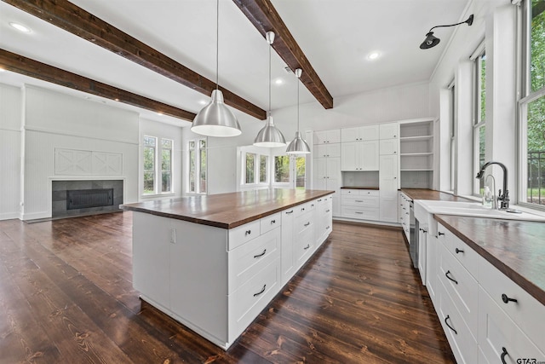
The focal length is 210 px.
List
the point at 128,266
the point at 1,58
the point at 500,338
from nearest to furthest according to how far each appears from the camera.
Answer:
the point at 500,338, the point at 128,266, the point at 1,58

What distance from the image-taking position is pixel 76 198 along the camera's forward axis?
5.84 m

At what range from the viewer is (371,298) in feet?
6.60

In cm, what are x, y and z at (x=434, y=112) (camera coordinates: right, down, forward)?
(337, -143, 431)

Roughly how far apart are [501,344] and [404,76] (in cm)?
501

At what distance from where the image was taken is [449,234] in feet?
4.58

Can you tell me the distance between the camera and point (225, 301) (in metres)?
1.38

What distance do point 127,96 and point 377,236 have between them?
6613 millimetres

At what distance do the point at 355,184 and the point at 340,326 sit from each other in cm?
435

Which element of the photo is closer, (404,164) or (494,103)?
(494,103)

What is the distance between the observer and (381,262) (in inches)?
111

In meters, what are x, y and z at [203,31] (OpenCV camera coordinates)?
(-0.99, -2.16, 2.99)

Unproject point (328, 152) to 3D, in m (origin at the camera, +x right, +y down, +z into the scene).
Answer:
(1.46, -0.78, 5.45)

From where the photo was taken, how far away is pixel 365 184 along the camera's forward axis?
17.7ft

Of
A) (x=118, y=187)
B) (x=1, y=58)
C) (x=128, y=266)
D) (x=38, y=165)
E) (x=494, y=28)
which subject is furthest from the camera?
(x=118, y=187)

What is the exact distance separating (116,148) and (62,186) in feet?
5.42

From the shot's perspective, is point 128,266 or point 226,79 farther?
point 226,79

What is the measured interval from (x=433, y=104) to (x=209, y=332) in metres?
5.48

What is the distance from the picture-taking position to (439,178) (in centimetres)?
395

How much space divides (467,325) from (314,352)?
0.89 metres

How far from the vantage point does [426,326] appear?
1637mm

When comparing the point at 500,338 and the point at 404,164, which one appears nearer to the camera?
the point at 500,338

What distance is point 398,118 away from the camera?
493cm
